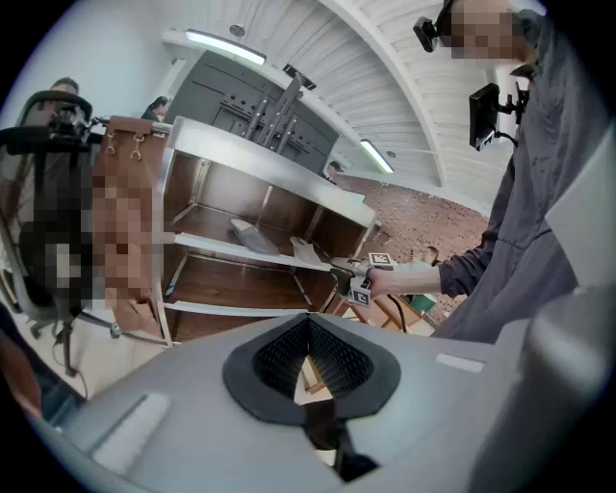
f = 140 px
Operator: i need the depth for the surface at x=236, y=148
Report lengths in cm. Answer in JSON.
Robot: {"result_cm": 30.3}
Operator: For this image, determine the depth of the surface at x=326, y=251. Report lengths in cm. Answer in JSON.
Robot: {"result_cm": 84.0}
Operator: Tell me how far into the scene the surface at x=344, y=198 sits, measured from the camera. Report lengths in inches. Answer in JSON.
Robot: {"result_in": 19.3}
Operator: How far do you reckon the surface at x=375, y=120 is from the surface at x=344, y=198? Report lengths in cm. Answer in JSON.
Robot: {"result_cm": 283.5}
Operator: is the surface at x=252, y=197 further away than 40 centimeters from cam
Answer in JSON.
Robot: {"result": true}
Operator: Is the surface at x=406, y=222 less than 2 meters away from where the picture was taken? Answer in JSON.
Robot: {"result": false}
